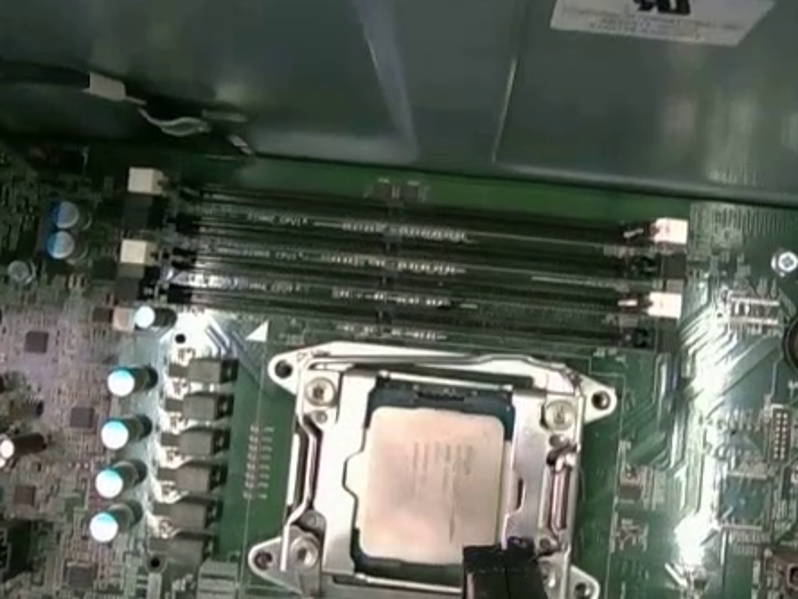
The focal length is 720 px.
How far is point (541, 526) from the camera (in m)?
0.204
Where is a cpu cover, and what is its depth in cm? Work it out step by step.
Pixel: (437, 373)
Edges: (287, 470), (576, 493)
Size in pixels = √((576 - 287)² + (493 - 470)²) = 290 px
Real size ≈ 8.3 cm
Depth = focal length × real size / size in pixels = 720 × 8.3 / 290 = 20.6 cm
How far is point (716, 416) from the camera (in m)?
0.212
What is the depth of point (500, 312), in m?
0.211
